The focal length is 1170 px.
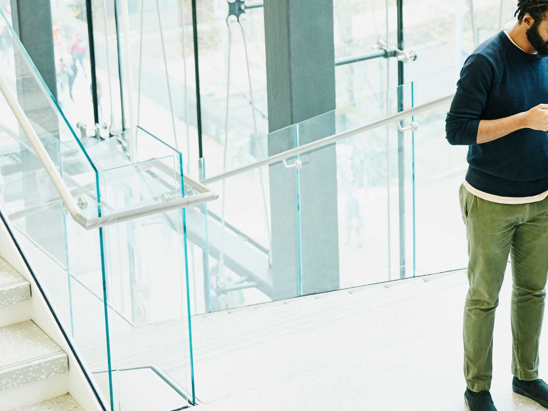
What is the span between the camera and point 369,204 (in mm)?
5715

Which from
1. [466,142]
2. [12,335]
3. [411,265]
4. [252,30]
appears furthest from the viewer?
[252,30]

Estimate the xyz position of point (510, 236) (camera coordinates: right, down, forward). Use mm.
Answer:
(792, 105, 3861)

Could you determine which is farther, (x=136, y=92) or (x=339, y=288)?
(x=136, y=92)

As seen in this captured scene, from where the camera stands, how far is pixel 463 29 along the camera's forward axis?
7.16 m

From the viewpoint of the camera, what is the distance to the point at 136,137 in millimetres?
7280

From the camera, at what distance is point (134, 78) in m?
8.57

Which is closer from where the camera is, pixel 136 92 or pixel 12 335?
pixel 12 335

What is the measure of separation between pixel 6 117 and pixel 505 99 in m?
1.96

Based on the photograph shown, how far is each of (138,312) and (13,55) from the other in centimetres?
123

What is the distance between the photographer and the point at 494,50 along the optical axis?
3652mm

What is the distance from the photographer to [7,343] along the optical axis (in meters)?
4.37

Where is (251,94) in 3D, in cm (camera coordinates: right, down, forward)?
(-15, -73, 770)

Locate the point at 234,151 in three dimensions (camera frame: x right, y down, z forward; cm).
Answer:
(-18, -25, 542)

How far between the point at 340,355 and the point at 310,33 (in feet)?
7.70

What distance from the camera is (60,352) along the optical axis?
4.29m

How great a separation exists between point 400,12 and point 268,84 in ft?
3.40

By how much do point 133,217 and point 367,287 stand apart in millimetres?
1723

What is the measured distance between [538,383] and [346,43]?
11.7ft

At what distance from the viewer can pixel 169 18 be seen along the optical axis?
315 inches

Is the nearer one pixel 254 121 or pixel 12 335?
pixel 12 335

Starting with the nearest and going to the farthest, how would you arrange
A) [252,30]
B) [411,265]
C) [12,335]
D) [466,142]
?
[466,142], [12,335], [411,265], [252,30]

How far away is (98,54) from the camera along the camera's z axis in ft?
29.0
